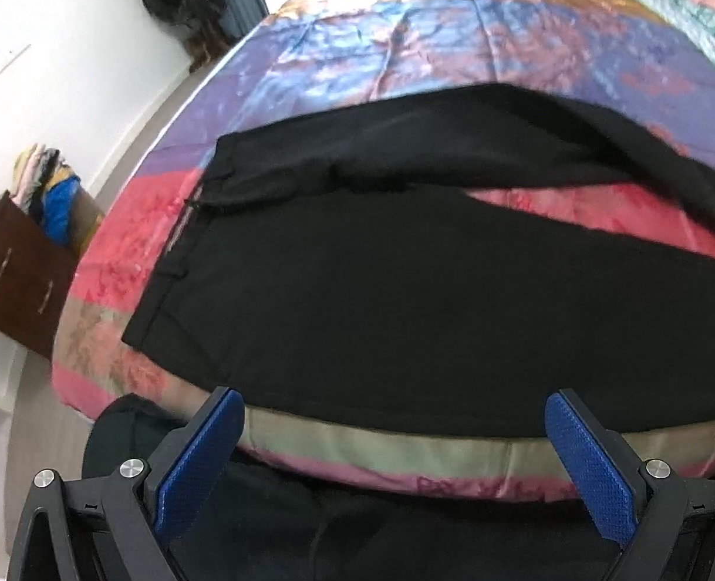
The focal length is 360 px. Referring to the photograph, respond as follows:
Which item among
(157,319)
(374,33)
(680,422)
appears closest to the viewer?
(680,422)

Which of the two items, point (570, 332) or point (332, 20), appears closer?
point (570, 332)

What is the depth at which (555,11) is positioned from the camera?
0.600m

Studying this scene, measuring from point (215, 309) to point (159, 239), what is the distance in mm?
194

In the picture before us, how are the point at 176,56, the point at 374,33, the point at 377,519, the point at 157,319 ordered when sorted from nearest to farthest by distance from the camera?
the point at 377,519 → the point at 157,319 → the point at 374,33 → the point at 176,56

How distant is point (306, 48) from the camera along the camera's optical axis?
673 mm

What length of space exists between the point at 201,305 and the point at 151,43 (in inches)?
106.81

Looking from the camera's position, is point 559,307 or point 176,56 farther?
point 176,56

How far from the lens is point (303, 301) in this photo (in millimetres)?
312

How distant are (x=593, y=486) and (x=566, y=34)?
2.761 ft

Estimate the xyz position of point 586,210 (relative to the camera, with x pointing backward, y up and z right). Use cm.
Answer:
(-28.6, 7.7, 21.5)

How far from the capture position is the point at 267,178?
39.2 centimetres

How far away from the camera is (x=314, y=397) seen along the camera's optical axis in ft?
0.887

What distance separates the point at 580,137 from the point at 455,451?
13.49 inches

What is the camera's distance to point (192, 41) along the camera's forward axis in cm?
219.1

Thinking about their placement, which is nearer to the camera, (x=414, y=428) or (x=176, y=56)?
(x=414, y=428)

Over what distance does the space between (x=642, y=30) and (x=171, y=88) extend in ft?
9.153

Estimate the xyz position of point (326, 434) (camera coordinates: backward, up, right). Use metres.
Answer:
(-0.264, -0.111, -0.025)

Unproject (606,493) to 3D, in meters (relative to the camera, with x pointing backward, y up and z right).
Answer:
(-0.060, -0.049, 0.057)

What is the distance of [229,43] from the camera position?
2408 millimetres

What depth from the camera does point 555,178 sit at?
306 millimetres

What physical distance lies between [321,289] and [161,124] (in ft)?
7.464

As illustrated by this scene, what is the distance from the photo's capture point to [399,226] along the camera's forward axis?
0.323 metres
